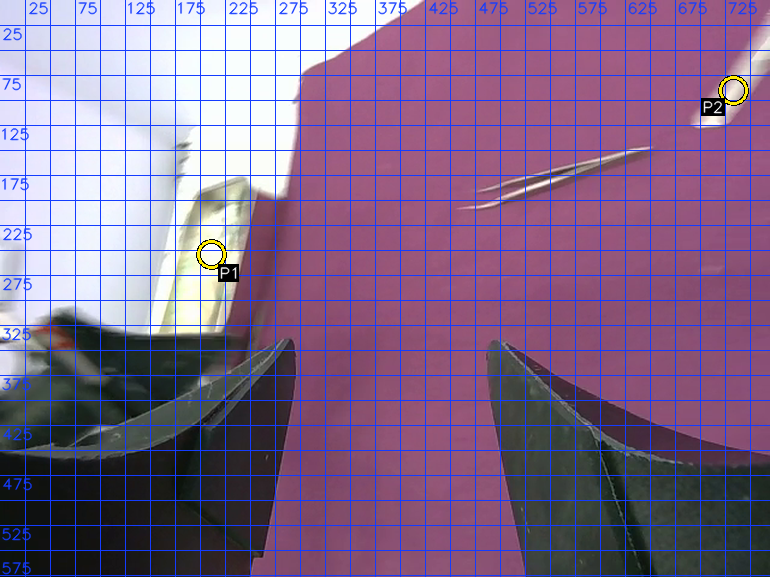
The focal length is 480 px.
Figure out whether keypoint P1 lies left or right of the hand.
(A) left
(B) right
(A) left
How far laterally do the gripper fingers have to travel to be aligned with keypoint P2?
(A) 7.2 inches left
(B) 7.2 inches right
(B) 7.2 inches right
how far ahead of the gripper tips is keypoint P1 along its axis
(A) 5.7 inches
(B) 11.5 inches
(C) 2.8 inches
(B) 11.5 inches
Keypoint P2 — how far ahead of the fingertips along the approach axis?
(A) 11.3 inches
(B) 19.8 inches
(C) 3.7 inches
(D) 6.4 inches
(D) 6.4 inches
